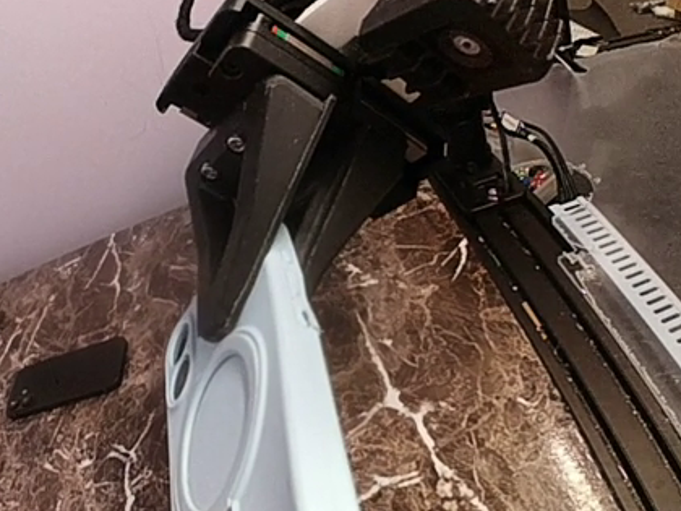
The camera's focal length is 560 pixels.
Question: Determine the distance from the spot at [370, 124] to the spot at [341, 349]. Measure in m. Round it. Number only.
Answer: 0.29

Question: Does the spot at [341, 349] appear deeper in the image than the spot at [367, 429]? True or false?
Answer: True.

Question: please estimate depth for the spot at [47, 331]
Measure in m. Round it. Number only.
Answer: 0.59

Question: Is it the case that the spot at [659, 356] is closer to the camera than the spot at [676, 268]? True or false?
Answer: True.

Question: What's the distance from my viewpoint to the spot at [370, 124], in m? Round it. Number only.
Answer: 0.18

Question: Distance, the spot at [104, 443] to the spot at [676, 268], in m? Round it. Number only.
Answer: 0.51

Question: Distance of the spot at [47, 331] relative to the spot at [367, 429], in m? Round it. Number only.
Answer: 0.42

